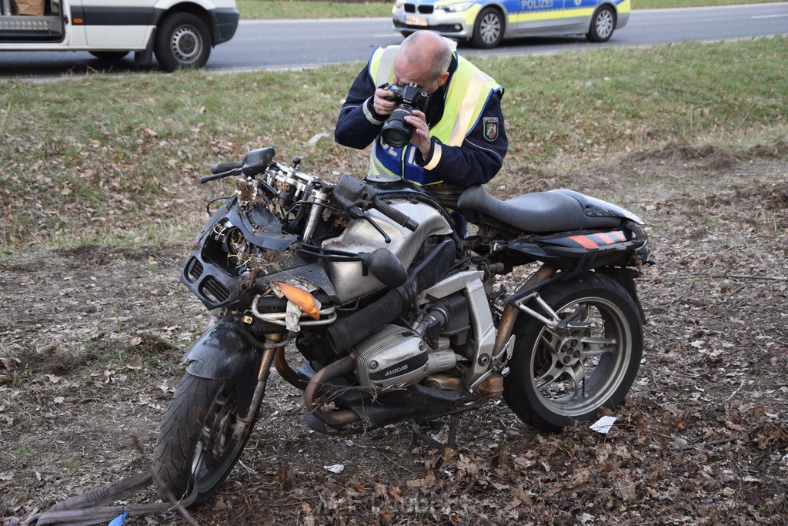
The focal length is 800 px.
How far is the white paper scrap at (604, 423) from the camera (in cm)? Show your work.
Edges: (609, 415), (598, 433)
True size ≈ 10.8 cm
Apparent size = √((609 − 598)² + (433 − 415)²) = 21 px
Depth = focal length × true size / apparent size = 800 × 10.8 / 21 = 411.4 cm
